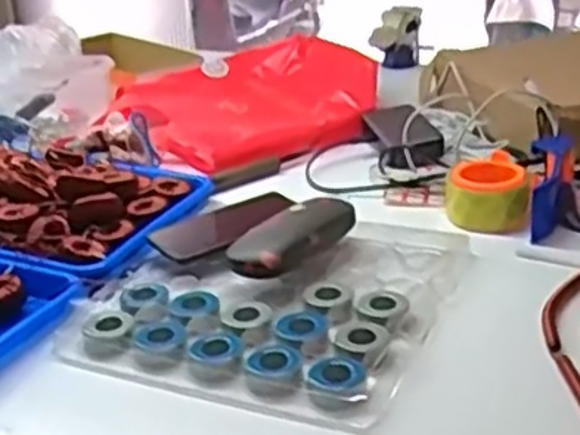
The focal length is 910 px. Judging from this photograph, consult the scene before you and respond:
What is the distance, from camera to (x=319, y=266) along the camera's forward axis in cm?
87.1

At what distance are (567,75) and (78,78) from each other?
0.67 m

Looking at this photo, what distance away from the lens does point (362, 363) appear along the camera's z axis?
0.72 m

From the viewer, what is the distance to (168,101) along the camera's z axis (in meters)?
1.25

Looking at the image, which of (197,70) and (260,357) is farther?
(197,70)

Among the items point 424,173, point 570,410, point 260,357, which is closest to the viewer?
point 570,410

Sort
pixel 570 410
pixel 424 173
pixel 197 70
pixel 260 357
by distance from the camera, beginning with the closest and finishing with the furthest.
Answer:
pixel 570 410
pixel 260 357
pixel 424 173
pixel 197 70

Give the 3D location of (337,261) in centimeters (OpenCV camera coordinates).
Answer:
(4.5, 4.3, 87.9)

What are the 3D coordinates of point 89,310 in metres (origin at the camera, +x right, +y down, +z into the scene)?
(-0.178, 0.082, 0.801)

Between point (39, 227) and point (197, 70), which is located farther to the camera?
point (197, 70)

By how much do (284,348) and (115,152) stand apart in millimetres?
479

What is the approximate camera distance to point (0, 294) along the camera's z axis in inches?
32.53

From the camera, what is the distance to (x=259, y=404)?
2.317 ft

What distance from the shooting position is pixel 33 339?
77.9 centimetres

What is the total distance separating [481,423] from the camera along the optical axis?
0.66m

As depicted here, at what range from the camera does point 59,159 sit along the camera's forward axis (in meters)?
1.03

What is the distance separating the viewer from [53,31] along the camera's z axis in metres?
1.40

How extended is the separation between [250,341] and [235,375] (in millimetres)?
38

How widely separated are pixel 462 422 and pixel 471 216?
1.081ft

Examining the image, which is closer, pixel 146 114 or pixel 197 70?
pixel 146 114

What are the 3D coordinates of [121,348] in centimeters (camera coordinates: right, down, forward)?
(-14.3, 11.2, 77.0)

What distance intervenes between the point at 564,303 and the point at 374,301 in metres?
0.16

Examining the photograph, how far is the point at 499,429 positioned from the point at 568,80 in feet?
1.90
